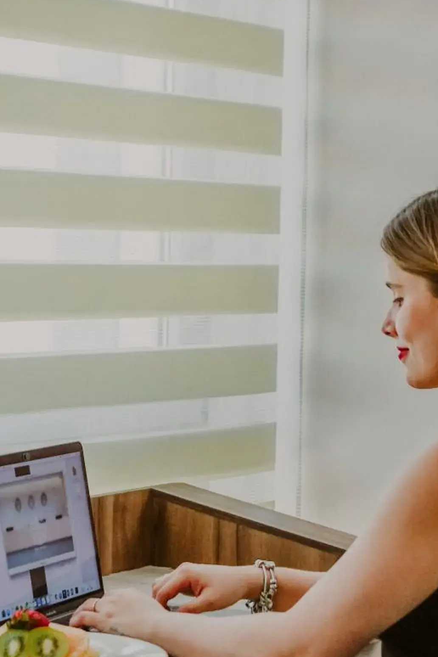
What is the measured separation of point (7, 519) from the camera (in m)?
1.62

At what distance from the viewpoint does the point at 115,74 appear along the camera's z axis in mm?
2091

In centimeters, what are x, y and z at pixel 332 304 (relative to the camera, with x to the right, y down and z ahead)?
(22, -5, 230)

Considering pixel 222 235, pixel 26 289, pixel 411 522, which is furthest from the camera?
pixel 222 235

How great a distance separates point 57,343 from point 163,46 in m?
0.56

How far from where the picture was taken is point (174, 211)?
210cm

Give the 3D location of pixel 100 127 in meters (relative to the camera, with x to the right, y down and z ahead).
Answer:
(-0.20, -0.34, 1.98)

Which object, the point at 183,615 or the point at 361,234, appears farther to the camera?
the point at 361,234

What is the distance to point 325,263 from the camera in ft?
7.58

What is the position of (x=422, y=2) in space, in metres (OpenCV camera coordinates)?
(0.37, -0.59, 2.08)

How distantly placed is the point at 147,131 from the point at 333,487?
79 cm

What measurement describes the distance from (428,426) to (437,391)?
75mm

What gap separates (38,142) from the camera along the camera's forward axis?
1.98 metres

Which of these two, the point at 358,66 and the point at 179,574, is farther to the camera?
the point at 358,66

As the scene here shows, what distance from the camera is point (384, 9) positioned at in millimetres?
2156

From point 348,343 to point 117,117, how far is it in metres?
0.64

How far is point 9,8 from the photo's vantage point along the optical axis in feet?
6.06

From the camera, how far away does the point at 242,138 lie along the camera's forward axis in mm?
2207

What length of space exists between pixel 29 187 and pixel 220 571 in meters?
0.69

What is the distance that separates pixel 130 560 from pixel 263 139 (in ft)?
2.71

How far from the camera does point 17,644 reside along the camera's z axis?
4.55 ft

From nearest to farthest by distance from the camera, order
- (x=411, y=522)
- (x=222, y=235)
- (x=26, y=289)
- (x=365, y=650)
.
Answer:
(x=411, y=522) → (x=365, y=650) → (x=26, y=289) → (x=222, y=235)

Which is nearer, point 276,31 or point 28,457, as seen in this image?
point 28,457
